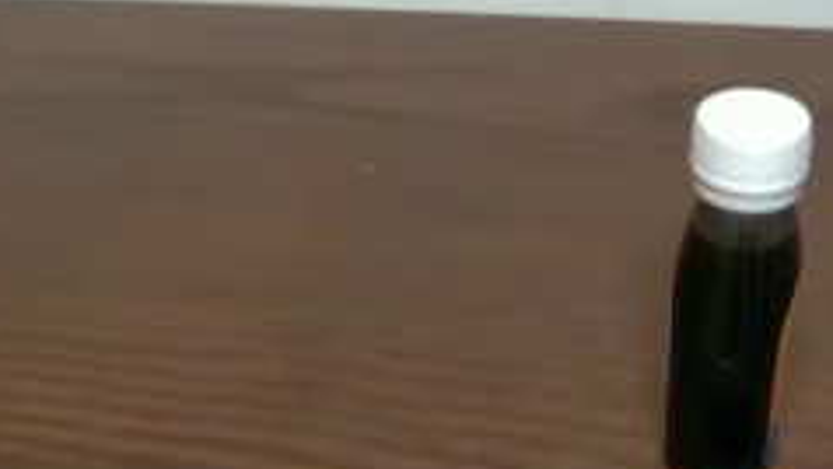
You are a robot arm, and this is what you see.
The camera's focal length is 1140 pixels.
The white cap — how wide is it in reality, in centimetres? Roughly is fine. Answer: 3cm.
